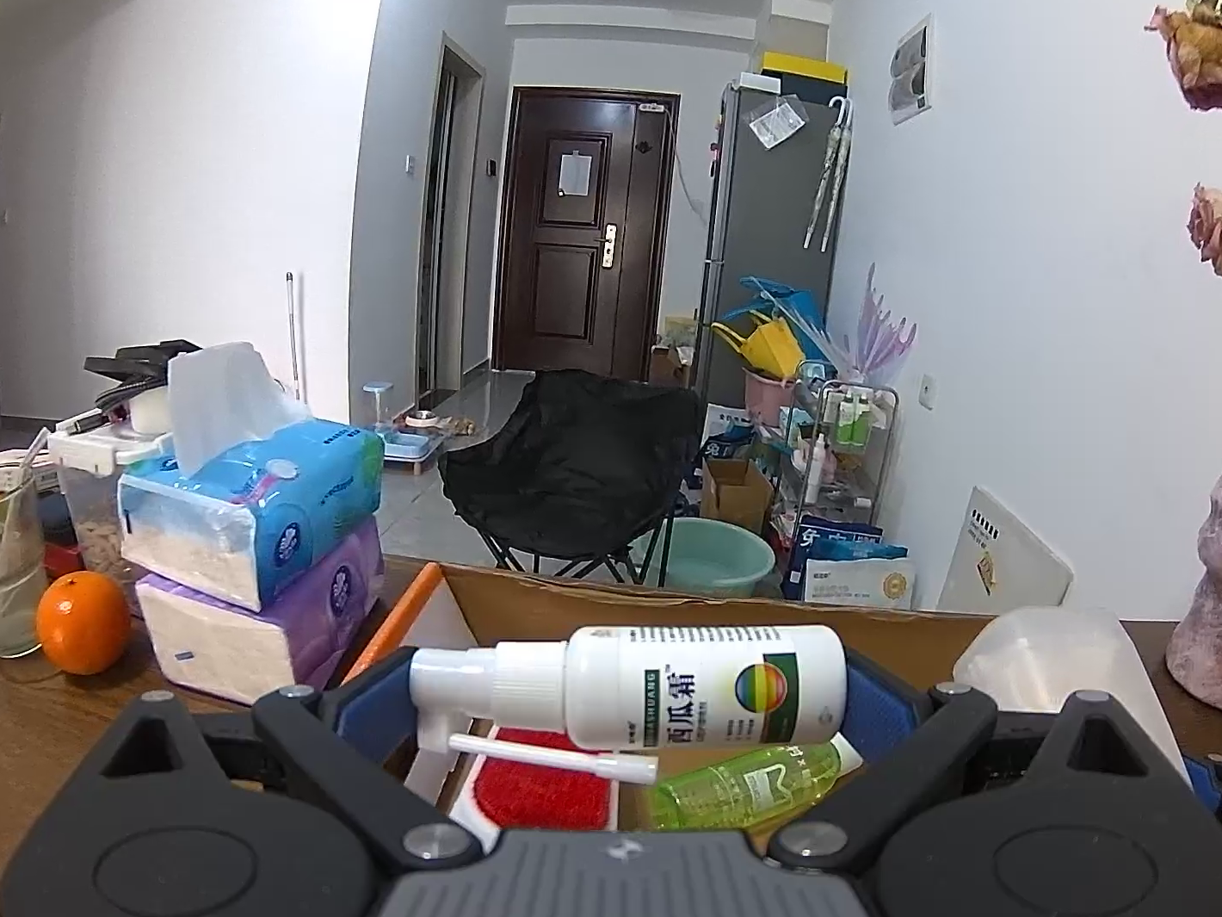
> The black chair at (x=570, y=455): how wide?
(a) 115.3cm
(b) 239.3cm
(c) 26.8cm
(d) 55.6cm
d
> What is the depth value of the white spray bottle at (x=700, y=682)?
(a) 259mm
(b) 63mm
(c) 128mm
c
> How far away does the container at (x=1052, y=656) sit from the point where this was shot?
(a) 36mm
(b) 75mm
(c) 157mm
c
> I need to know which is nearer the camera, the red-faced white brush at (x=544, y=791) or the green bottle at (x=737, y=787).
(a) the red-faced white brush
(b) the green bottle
a
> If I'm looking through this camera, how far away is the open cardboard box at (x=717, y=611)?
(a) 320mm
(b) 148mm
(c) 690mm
a
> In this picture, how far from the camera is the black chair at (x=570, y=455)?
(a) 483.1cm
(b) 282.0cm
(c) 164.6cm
c
